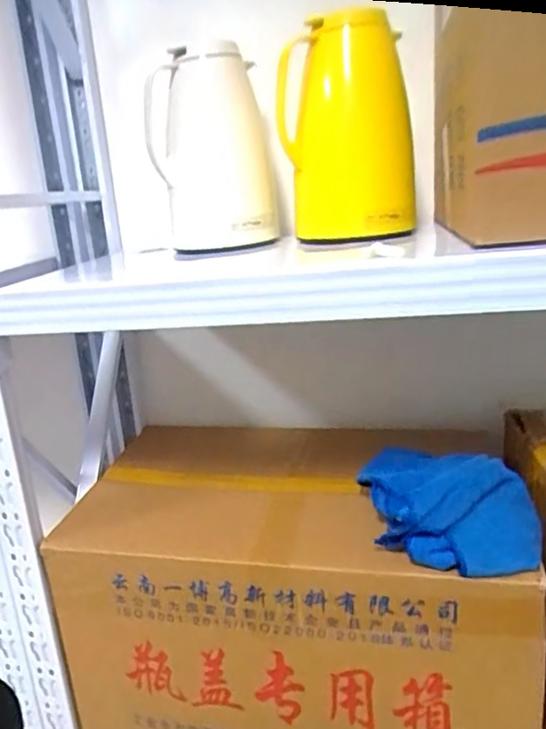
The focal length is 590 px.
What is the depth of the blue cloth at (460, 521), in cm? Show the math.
Edges: (374, 508), (540, 521)
Real size ≈ 19.8 cm
Size in the image = √((540 - 374)² + (521 - 508)²) = 167 px
Distance from the camera = focal length · real size / size in the image = 590 · 19.8 / 167 = 70.0 cm
